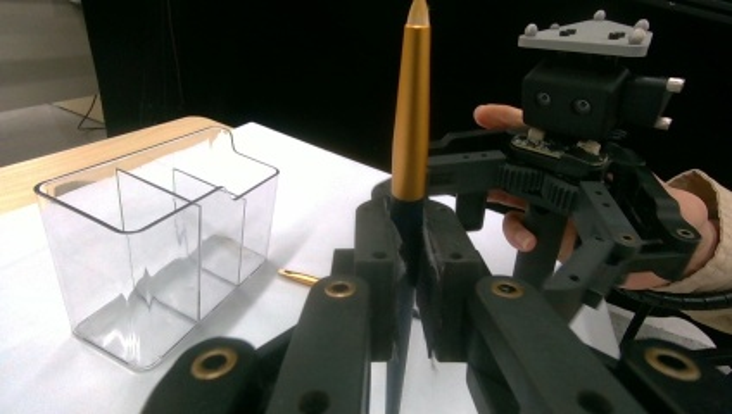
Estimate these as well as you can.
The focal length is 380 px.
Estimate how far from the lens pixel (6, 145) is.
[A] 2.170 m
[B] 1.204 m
[B] 1.204 m

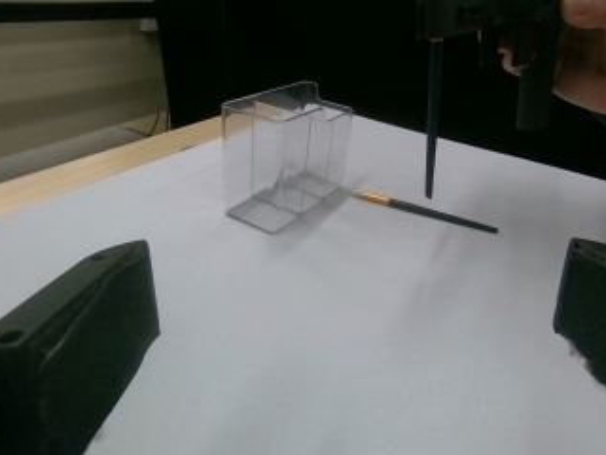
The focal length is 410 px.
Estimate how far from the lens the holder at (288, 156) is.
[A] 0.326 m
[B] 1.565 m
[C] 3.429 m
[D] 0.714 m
[A] 0.326 m

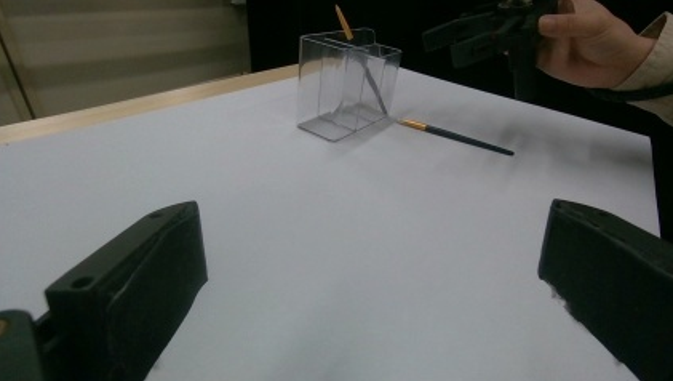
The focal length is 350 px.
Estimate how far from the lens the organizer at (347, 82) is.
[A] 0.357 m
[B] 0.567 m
[A] 0.357 m

